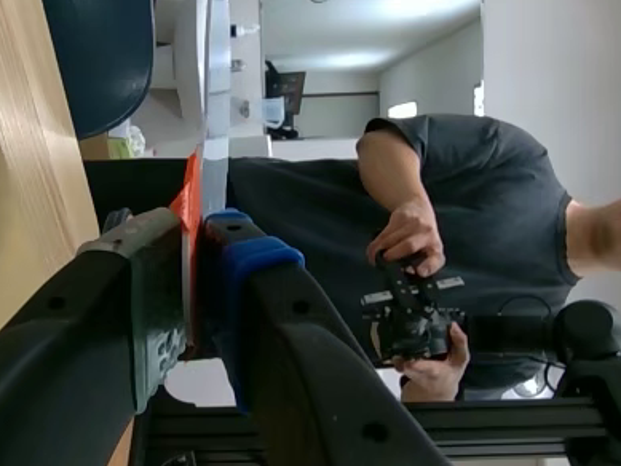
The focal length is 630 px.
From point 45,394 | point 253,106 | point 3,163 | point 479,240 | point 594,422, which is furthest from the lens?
point 253,106

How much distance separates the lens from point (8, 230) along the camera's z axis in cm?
16.1

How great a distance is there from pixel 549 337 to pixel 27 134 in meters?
0.902

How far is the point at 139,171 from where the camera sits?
118.4cm

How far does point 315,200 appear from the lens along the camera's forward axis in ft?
3.833

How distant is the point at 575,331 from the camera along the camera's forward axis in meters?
1.005

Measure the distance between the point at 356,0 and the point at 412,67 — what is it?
0.660m

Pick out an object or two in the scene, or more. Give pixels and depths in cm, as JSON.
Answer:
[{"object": "person", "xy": [455, 221], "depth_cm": 115.1}]

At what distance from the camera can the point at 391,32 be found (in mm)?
2734

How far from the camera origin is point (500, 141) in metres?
1.186

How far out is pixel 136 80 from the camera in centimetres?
58.5

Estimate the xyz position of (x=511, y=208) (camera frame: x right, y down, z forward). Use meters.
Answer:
(0.365, -0.046, 1.175)

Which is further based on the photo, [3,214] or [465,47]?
[465,47]

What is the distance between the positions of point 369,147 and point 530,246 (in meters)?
0.354

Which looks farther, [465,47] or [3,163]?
[465,47]

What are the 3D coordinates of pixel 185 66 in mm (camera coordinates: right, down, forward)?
(-439, -588, 2157)

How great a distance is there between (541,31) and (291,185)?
5.913ft

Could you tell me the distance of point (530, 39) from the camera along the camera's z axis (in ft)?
8.318
